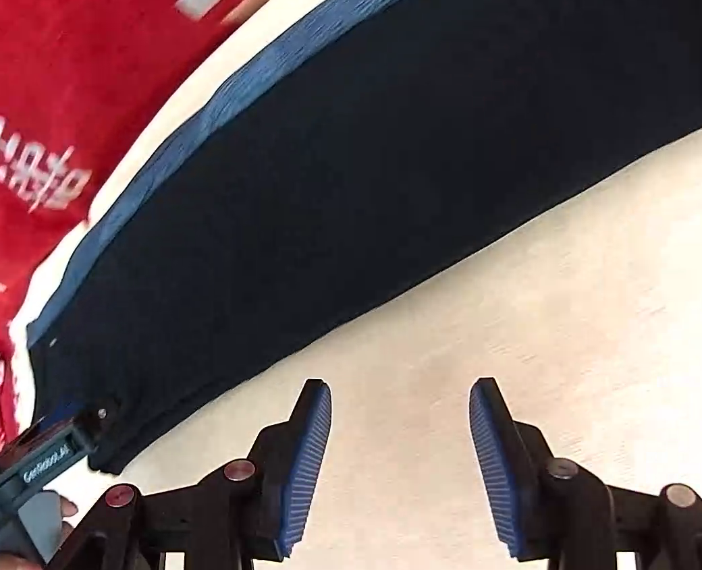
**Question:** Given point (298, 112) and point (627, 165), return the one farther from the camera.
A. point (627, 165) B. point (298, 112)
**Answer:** B.

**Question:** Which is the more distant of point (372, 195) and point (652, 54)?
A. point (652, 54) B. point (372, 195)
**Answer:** B.

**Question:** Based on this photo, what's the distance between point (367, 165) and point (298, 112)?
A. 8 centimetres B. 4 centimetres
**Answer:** B.

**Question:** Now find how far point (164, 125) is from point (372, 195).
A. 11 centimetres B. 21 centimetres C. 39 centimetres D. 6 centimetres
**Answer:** B.

